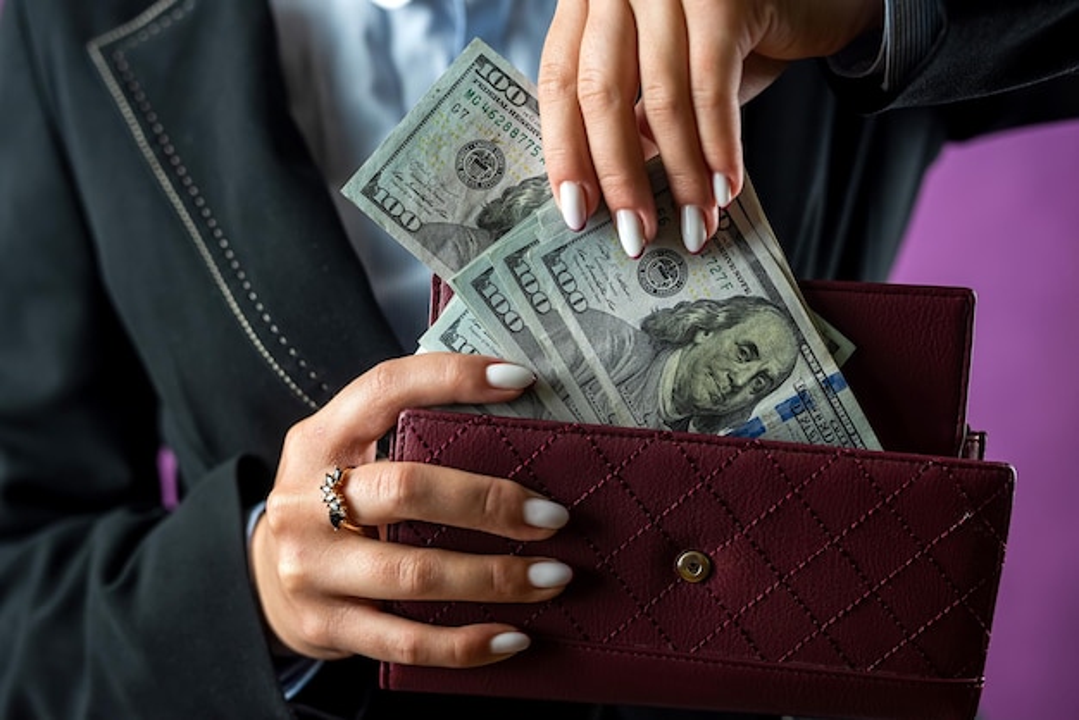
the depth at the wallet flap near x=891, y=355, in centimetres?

Approx. 55.7 centimetres

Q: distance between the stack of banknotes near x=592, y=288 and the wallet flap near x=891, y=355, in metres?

Approx. 0.101 metres

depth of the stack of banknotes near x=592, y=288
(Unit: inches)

Approx. 21.8 inches

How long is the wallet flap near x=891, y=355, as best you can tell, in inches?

Approx. 7.0 inches

